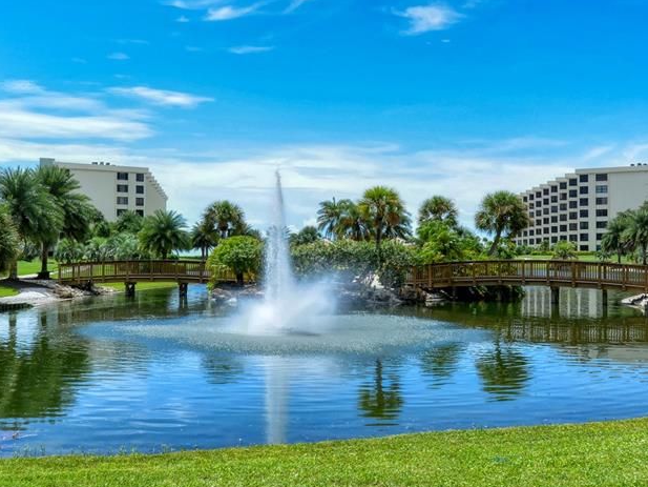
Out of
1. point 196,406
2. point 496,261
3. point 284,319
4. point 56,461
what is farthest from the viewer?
point 496,261

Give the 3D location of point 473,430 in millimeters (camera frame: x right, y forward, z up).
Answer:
(2769, 14021, -3465)

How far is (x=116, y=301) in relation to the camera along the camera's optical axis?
5378 centimetres

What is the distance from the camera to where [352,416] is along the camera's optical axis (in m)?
16.9

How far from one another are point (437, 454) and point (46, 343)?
2231cm

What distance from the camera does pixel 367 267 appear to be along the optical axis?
5613 cm

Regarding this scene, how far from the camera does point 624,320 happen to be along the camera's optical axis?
4215 centimetres

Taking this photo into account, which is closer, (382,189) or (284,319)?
(284,319)

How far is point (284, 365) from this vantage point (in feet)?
78.4

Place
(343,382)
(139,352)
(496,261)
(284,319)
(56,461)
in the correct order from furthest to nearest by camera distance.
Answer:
1. (496,261)
2. (284,319)
3. (139,352)
4. (343,382)
5. (56,461)

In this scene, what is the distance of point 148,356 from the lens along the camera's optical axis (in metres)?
25.9

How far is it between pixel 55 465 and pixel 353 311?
118ft

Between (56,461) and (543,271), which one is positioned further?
(543,271)

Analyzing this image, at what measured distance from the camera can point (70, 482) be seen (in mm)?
9693

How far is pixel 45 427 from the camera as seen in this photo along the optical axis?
1586 centimetres

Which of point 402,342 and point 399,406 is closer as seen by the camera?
point 399,406

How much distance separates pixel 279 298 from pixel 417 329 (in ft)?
31.0

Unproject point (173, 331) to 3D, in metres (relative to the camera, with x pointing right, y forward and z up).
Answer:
(-6.54, 32.45, -3.83)

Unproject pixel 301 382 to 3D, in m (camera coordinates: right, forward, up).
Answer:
(-0.62, 20.95, -3.86)

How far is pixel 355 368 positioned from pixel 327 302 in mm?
27580

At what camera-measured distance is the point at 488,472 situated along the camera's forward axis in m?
9.81

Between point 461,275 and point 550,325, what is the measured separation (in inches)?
586

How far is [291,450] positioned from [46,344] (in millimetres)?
19834
